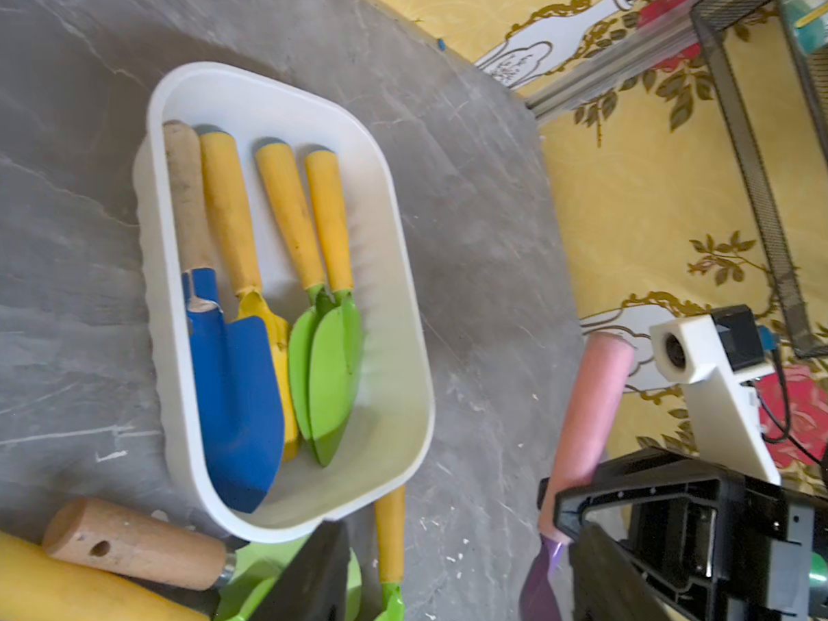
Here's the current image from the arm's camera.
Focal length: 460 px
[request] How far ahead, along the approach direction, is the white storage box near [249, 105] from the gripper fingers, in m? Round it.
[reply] I'd say 0.25 m.
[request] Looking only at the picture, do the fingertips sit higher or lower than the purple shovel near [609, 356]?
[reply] The fingertips are lower in the picture.
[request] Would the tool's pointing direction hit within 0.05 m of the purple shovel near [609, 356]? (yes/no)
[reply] No
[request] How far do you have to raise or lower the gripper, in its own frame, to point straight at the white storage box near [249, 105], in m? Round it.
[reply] It's 0.05 m up in the gripper's frame.
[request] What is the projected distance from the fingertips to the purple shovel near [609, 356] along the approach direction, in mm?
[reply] About 136 mm along the axis.
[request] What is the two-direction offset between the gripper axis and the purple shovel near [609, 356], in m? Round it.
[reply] It's 0.08 m right and 0.05 m down.
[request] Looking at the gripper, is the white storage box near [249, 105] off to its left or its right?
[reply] It's left for the white storage box near [249, 105].
